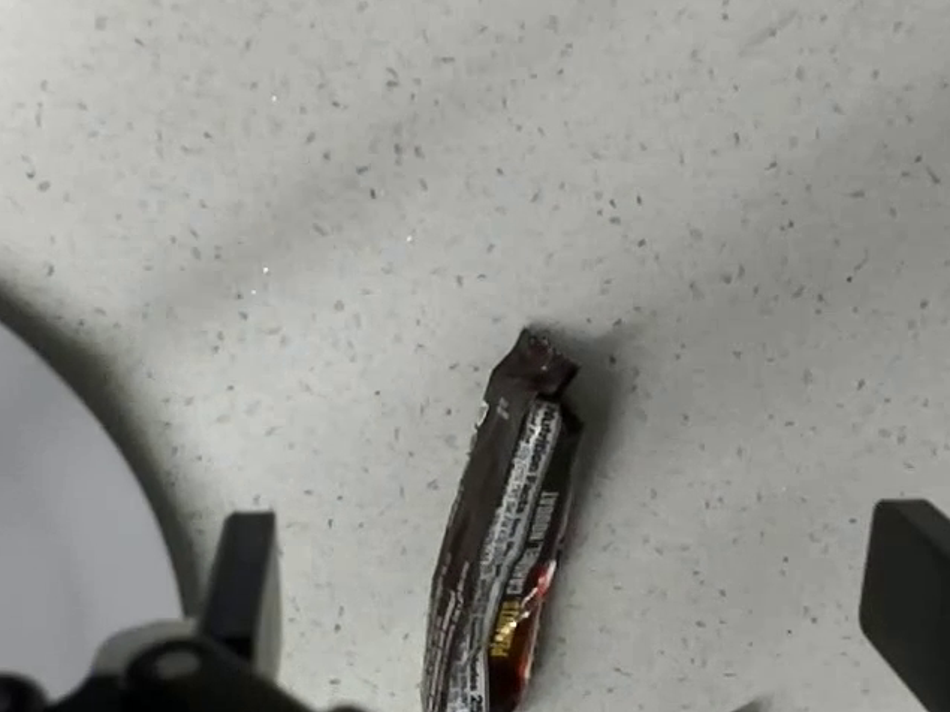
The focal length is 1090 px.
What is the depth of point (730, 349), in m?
0.32
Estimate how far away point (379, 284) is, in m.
0.31
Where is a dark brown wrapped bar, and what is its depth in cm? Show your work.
Position in the image: (500, 560)
Edge pixels: (446, 532), (558, 561)
Span in the image = √((558 − 446)² + (561 − 532)²) = 116 px
True span ≈ 3.4 cm
Distance from the camera = focal length × true span / span in the image = 1090 × 3.4 / 116 = 31.9 cm
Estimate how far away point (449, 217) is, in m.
0.31
